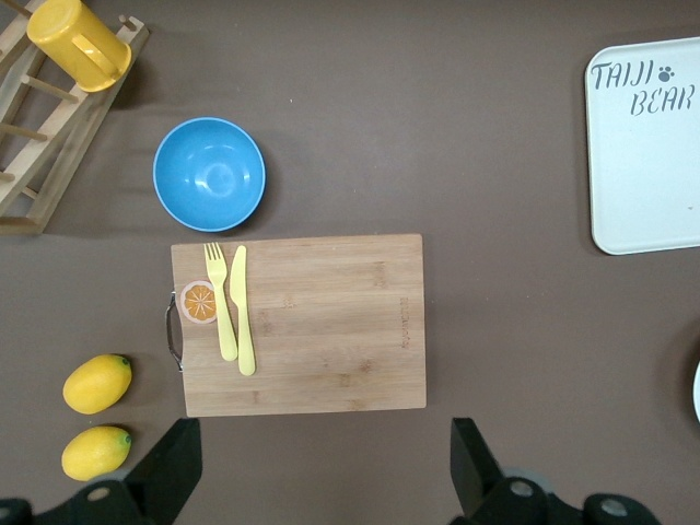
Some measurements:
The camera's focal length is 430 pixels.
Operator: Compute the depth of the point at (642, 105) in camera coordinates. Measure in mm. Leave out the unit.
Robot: 547
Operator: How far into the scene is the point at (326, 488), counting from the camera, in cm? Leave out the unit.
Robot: 60.0
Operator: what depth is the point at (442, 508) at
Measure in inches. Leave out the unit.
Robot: 23.8
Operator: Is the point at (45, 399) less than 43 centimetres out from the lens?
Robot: no
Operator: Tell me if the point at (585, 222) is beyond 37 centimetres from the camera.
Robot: yes
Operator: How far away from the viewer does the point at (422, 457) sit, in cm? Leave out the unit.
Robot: 59.6
